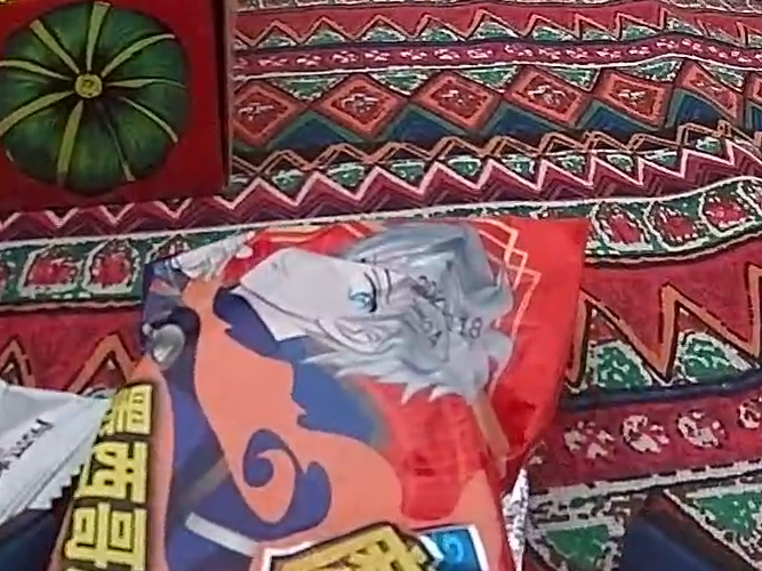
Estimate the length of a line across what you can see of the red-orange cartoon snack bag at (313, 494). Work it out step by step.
Actual size ≈ 6.1 cm
Endpoints: (91, 465), (505, 519)
Size in the image = √((505 − 91)² + (519 − 465)²) = 418 px
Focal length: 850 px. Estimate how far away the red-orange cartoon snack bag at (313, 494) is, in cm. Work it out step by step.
Distance = focal length × actual size / size in the image = 850 × 6.1 / 418 = 12.4 cm
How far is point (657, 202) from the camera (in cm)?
24.6
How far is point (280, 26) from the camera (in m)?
0.360
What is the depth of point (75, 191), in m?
0.240
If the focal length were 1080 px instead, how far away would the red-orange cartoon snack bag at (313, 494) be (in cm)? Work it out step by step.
Distance = focal length × actual size / size in the image = 1080 × 6.1 / 418 = 15.8 cm
